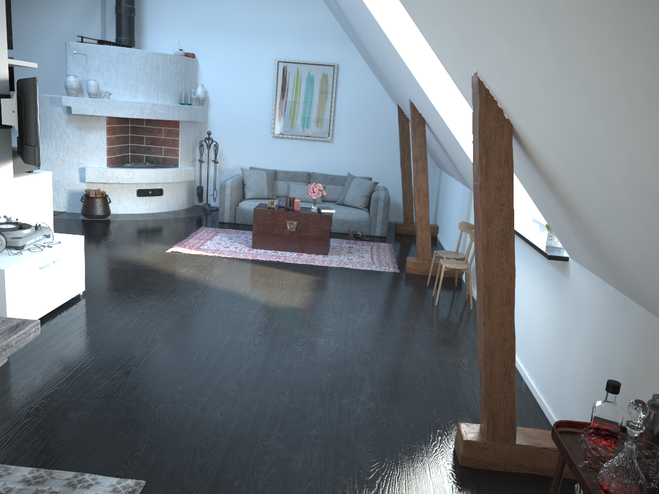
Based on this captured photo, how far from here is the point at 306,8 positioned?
8699mm

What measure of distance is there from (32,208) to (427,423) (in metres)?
3.88

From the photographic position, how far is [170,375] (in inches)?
138

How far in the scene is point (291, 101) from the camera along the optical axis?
354 inches

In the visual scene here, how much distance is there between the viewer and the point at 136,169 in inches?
321

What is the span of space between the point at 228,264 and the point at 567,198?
4239 mm

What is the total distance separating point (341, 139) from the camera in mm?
9105

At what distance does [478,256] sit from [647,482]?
1.27 metres

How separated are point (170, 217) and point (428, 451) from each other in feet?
20.7

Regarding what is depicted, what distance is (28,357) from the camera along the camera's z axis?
141 inches

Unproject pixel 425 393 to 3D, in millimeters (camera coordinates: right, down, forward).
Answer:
(598, 911, 3550)

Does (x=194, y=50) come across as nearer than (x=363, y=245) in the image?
No

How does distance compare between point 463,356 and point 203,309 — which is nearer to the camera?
point 463,356

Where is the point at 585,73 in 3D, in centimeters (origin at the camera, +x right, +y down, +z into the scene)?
(63, -42, 139)

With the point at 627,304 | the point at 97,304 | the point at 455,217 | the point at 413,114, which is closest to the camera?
the point at 627,304

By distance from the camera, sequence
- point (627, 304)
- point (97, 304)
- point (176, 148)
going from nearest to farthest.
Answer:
point (627, 304) → point (97, 304) → point (176, 148)

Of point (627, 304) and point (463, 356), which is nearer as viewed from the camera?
point (627, 304)

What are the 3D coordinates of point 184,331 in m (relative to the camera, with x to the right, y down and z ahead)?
(-1.07, 0.62, 4.20)

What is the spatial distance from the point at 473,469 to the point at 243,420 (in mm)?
1212

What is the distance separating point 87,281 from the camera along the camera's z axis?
203 inches

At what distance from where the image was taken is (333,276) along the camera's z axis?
593 cm

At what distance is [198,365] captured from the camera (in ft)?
12.1

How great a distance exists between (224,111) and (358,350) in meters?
6.09
